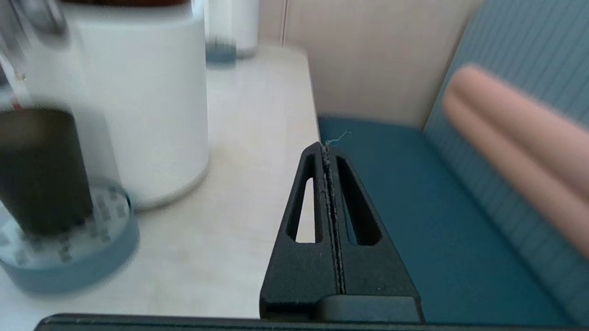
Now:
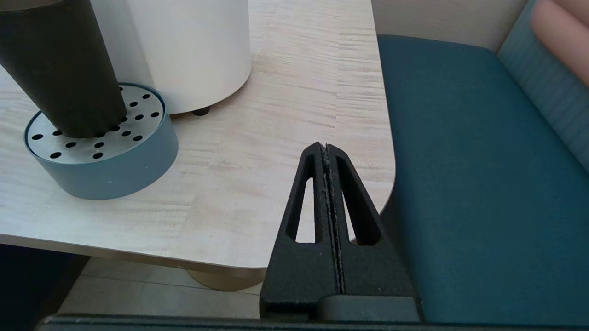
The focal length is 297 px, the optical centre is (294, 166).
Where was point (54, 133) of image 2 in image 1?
[22, 238]
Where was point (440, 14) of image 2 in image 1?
[373, 98]
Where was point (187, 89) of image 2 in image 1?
[151, 188]
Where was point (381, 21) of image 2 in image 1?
[325, 102]
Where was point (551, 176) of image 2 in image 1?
[474, 236]
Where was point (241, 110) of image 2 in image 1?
[200, 201]
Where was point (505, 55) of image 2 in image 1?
[429, 131]
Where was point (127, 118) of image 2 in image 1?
[93, 215]
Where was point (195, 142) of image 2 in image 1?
[157, 235]
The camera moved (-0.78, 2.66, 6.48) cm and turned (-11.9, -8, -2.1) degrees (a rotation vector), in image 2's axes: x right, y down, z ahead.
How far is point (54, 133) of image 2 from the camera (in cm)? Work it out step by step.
In image 1: (22, 238)
Lens distortion: small
Corrected for the turn = (22, 238) rotated by (11.9, 8, 2.1) degrees = (94, 163)
Shift in x = 94 - 54 = 40 px
Pixels from centre = 94 - 294 = -200 px
Depth = (focal length · move right - pixels from centre · move ahead) / shift = (297 · (-0.78) - (-200) · 6.48) / 40 = (-231.66 - (-1296)) / 40 = 1064.34 / 40 = 26.6 cm
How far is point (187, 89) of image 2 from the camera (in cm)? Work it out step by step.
In image 1: (151, 188)
Lens distortion: small
Corrected for the turn = (151, 188) rotated by (11.9, 8, 2.1) degrees = (199, 122)
Shift in y = 122 - 89 = 33 px
Pixels from centre = 122 - 166 = -44 px
Depth = (focal length · move down - pixels from centre · move ahead) / shift = (297 · 2.66 - (-44) · 6.48) / 33 = (790.02 - (-285.12)) / 33 = 1075.14 / 33 = 32.6 cm
